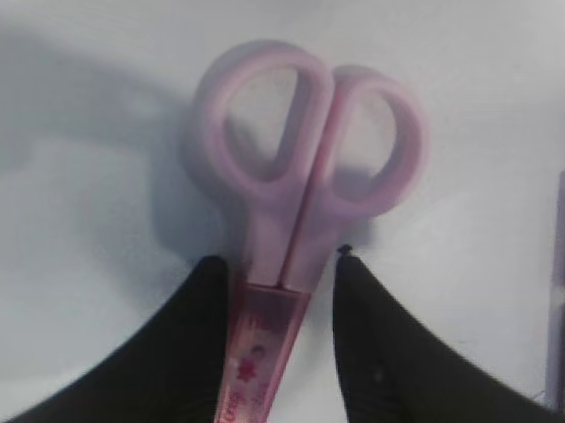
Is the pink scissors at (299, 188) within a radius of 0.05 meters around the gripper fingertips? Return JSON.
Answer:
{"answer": true}
